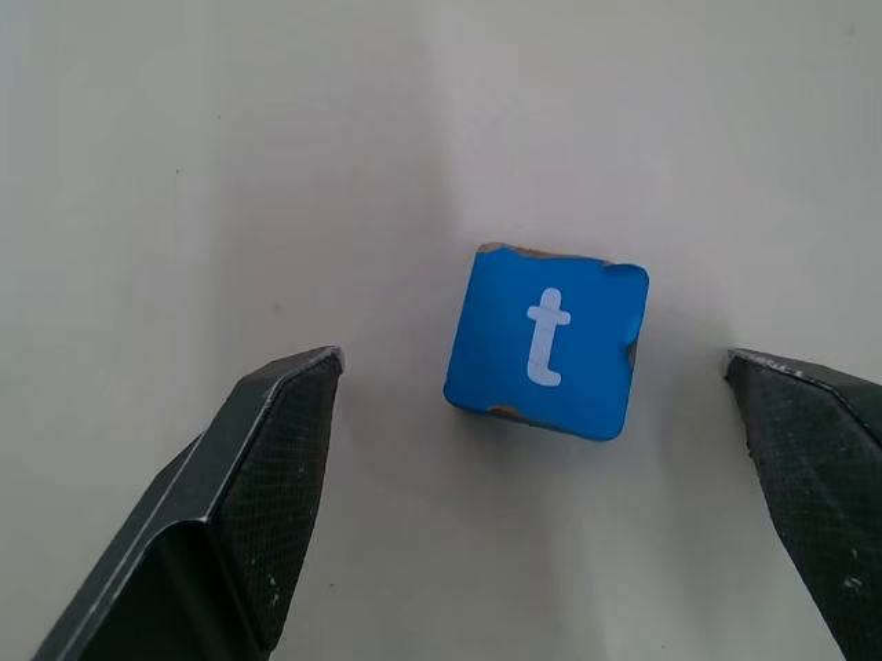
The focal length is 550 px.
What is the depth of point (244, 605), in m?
0.062
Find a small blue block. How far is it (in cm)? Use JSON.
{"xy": [549, 322], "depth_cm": 9.1}
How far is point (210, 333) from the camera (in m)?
0.111
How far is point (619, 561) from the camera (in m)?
0.093
